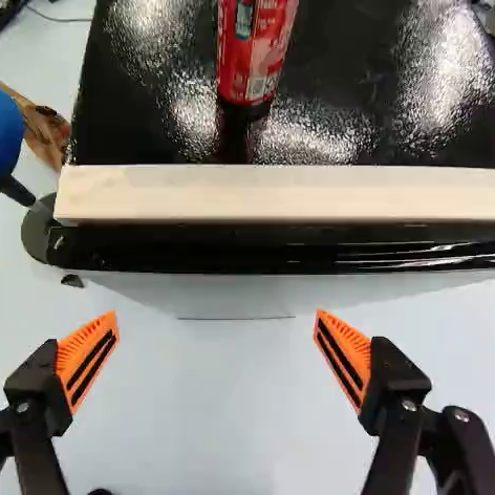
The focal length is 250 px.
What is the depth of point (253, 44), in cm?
18.5
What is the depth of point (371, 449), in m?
0.862
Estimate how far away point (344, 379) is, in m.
0.138
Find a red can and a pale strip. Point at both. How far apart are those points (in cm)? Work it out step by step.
Red can: pixel (257, 52), depth ~ 19.1 cm
Pale strip: pixel (297, 194), depth ~ 21.1 cm
Offset in the image plane ~ 11.1 cm
Depth offset = 21.1 - 19.1 = 2.0 cm
Distance = sqrt(offset in the image plane**2 + depth offset**2) = sqrt(11.1**2 + 2.0**2) = 11.3 cm
